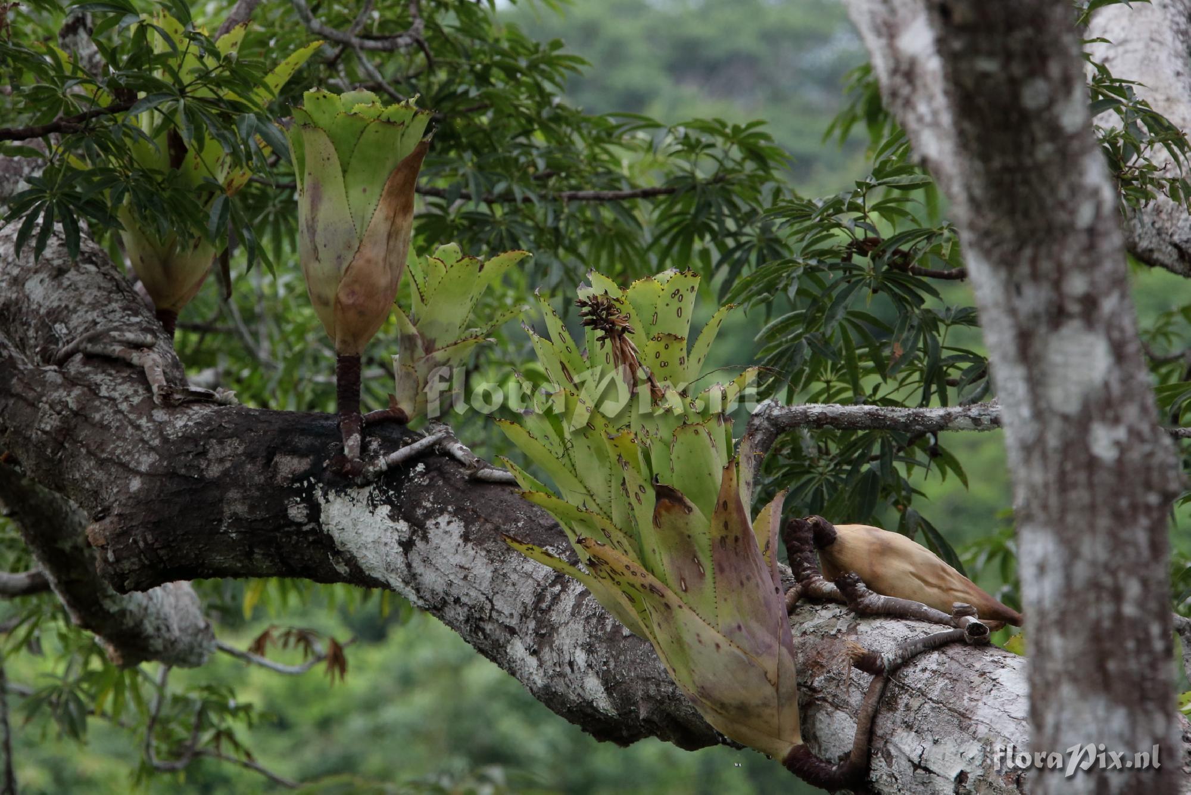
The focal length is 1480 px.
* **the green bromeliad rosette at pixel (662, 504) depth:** 1.33 m
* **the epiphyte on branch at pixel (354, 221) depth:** 1.65 m
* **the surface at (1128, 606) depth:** 1.01 m
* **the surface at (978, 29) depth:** 0.99 m
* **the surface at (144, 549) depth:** 1.74 m
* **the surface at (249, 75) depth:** 1.92 m
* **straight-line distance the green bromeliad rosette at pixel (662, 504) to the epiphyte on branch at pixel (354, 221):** 0.55 m
